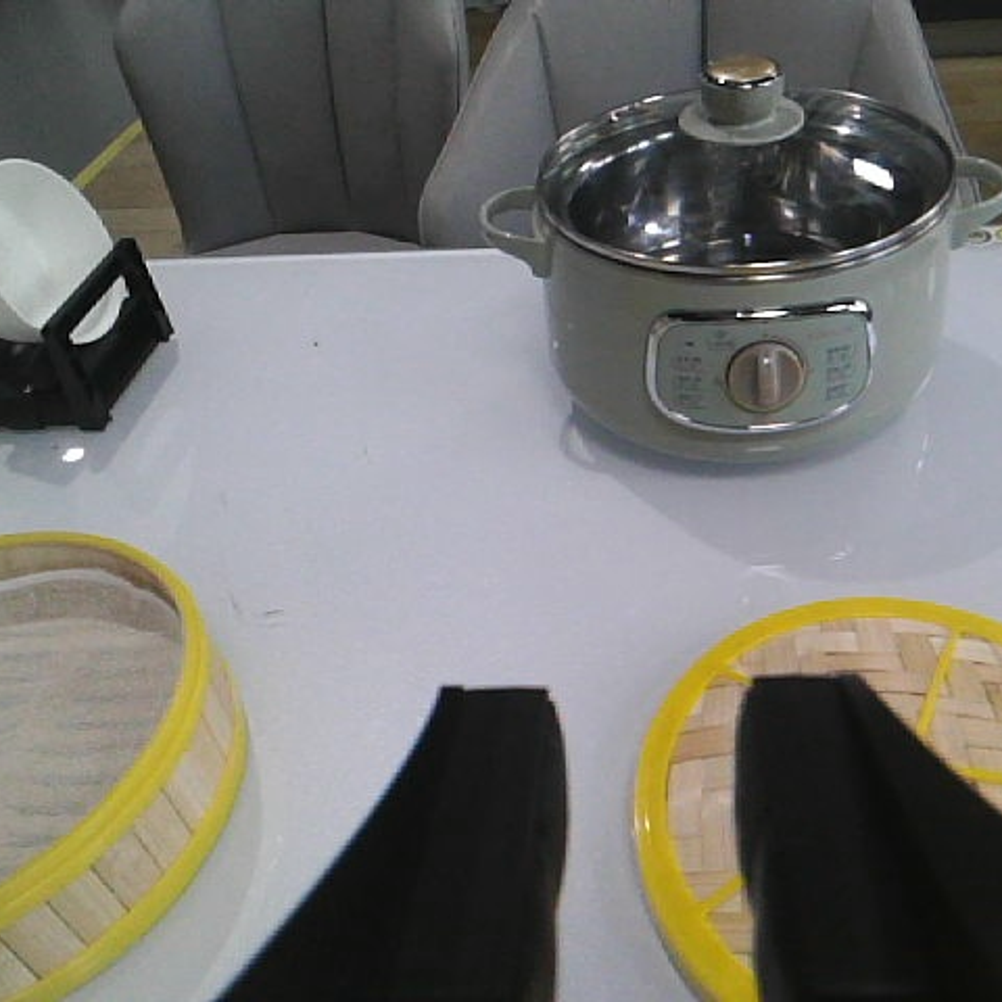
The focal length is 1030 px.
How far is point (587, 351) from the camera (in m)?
0.582
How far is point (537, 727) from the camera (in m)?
0.104
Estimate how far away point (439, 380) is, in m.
0.700
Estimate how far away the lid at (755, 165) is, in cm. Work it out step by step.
True span ≈ 23.4 cm
Edges: (541, 165), (952, 165)
Apparent span = 952 - 541 = 411 px
Depth = focal length * true span / apparent span = 1030 * 23.4 / 411 = 58.6 cm
